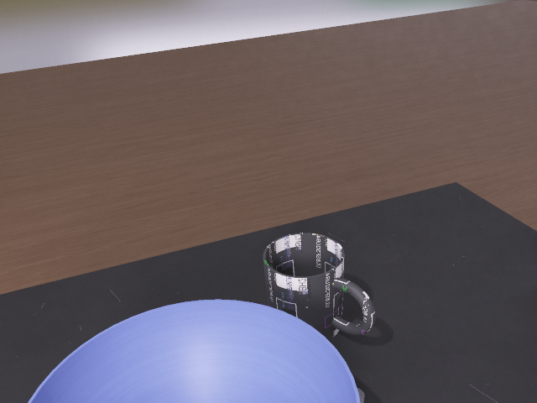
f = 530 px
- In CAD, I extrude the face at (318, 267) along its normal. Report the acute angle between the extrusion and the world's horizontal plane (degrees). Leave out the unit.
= 2
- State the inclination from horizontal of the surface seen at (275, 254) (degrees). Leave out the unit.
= 89
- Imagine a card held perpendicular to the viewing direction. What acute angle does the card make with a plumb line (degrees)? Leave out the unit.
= 28
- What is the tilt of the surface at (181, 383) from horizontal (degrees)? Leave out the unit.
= 54
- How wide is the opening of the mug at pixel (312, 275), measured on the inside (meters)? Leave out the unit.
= 0.07
